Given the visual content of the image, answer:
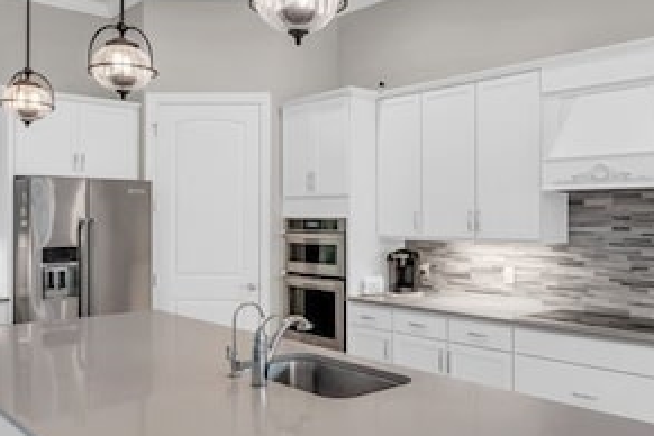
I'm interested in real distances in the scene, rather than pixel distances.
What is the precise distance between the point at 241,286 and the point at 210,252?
355 mm

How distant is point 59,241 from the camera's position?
184 inches

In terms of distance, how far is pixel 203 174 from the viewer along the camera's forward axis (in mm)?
5182

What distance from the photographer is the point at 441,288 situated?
4.67m

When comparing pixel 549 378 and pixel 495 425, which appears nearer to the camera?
pixel 495 425

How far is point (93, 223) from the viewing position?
15.6 feet

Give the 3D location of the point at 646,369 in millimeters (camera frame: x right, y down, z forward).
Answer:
(1465, 696, 2922)

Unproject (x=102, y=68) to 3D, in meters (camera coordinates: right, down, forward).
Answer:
(-0.82, -0.55, 2.51)

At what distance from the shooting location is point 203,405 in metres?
1.90

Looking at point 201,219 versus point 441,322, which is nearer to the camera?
point 441,322

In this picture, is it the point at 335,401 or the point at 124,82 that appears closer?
the point at 335,401

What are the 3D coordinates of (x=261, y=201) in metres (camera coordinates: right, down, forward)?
(-0.49, -0.13, 5.17)

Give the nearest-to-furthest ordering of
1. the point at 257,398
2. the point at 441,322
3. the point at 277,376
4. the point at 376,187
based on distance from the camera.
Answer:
the point at 257,398 → the point at 277,376 → the point at 441,322 → the point at 376,187

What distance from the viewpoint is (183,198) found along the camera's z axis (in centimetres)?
518

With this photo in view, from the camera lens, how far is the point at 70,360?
8.04 feet

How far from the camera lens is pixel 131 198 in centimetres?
493

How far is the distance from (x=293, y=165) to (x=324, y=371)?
2.83m

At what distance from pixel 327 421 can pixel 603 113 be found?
246cm

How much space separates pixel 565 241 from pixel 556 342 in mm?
756

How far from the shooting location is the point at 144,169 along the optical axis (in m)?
5.21

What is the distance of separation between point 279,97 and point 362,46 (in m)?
0.80

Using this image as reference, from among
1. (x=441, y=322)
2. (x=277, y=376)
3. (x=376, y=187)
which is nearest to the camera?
(x=277, y=376)

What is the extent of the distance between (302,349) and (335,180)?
90.1 inches
